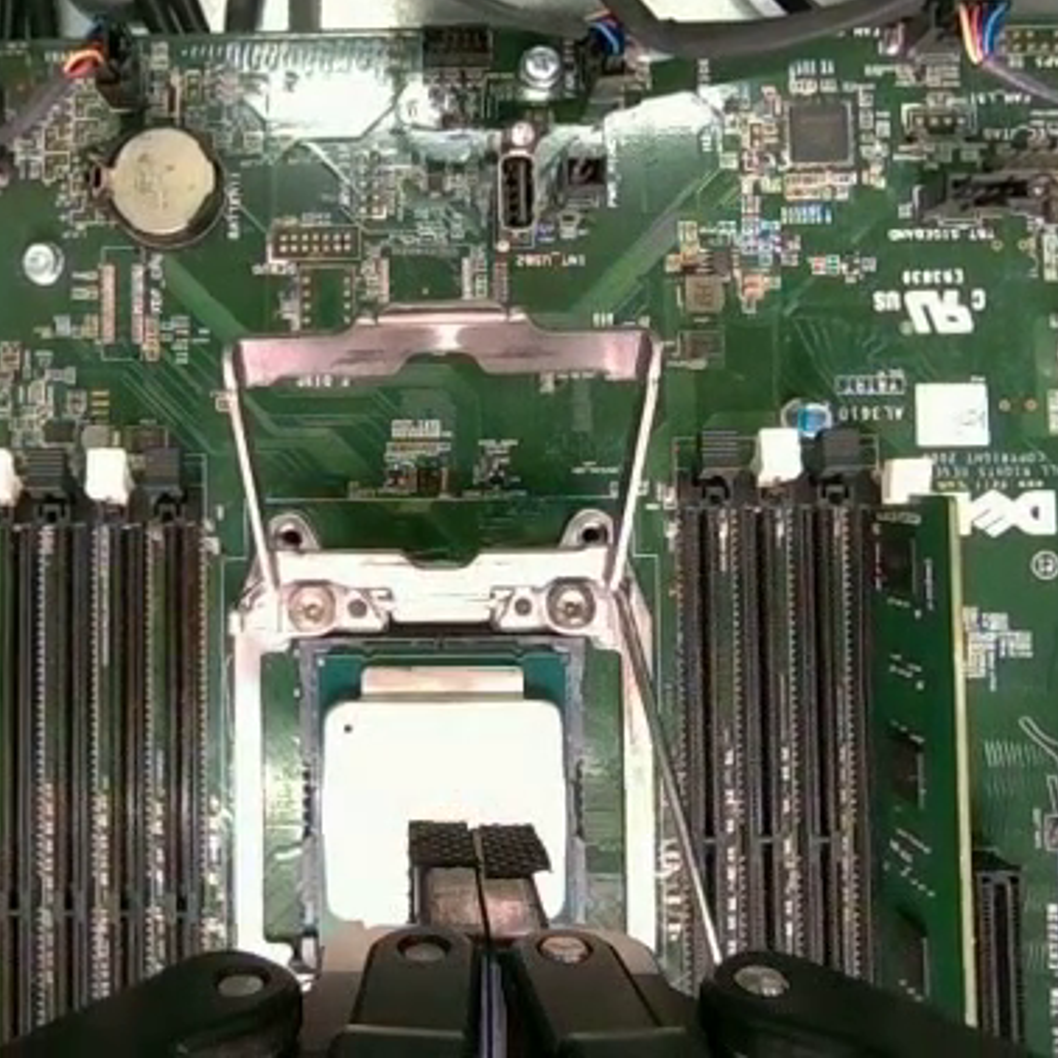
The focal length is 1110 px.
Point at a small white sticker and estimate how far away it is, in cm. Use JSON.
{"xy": [950, 412], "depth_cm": 20.2}
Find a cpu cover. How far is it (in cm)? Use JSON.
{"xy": [443, 354], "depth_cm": 20.5}
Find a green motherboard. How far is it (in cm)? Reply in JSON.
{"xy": [334, 135], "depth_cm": 21.0}
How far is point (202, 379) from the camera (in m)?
0.208
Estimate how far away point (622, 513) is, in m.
0.199
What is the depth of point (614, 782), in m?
0.199
